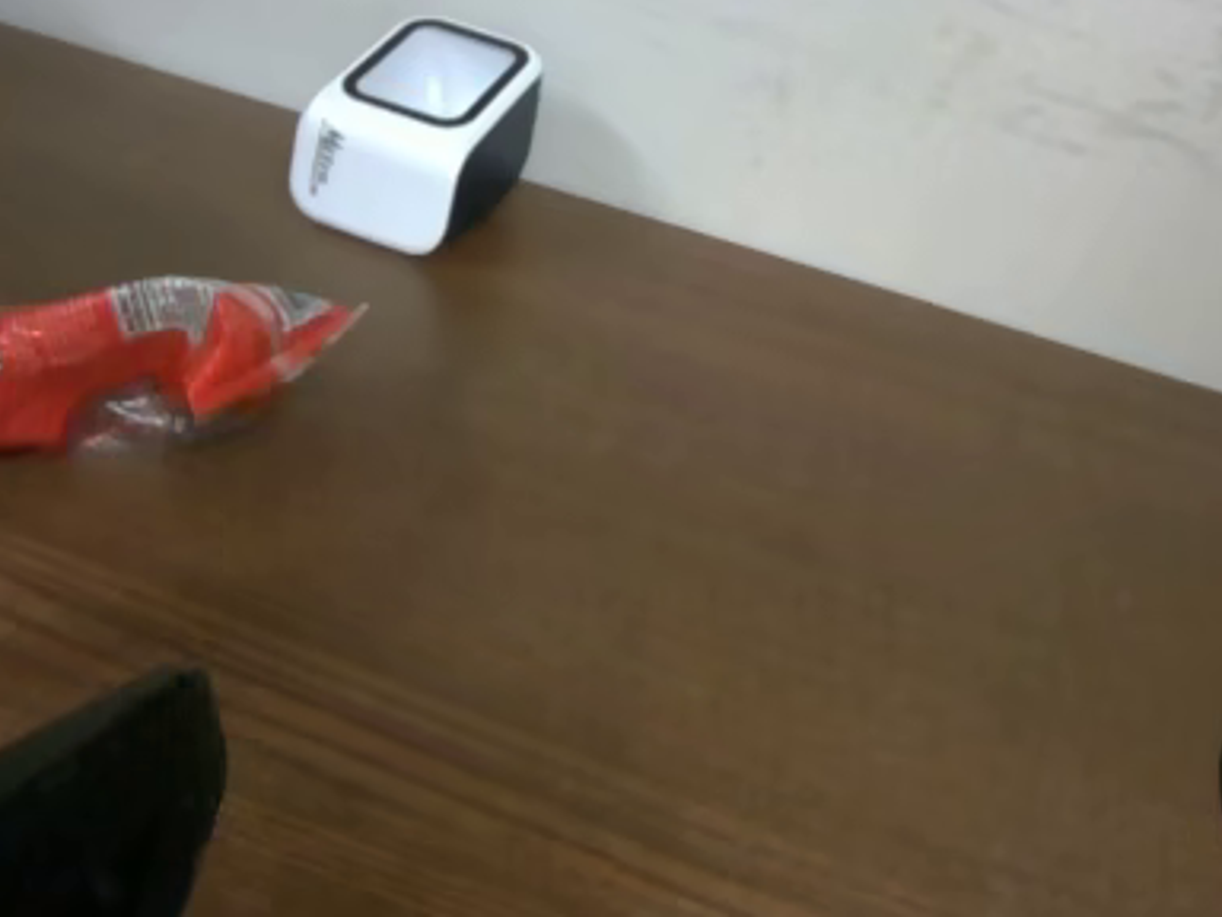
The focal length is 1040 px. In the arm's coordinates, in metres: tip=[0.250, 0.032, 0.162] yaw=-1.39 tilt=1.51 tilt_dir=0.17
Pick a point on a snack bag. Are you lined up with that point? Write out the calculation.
Snack bag: at (132, 361)
Going straight down, the gripper lands: below the image
Offset right in the image ≈ -0.167 m
Offset up in the image ≈ 0.222 m
Image right, in the arm's axes = (cos(yaw), sin(yaw)) = (cos(-1.39), sin(-1.39)) = (0.180, -0.984)
Image up, in the arm's axes = (-sin(yaw), cos(yaw)) = (0.984, 0.180)
Move = offset right · image right + offset up · image up = -0.167 · (0.180, -0.984) + 0.222 · (0.984, 0.180) = (0.188, 0.204) m
Goal = tip + move = (0.250, 0.032) + (0.188, 0.204) = (0.438, 0.236) m
Distance to move = √(0.188² + 0.204²) = 0.277 m
Lined up (within 0.02 m)? 0.277 ≥ 0.02, so no
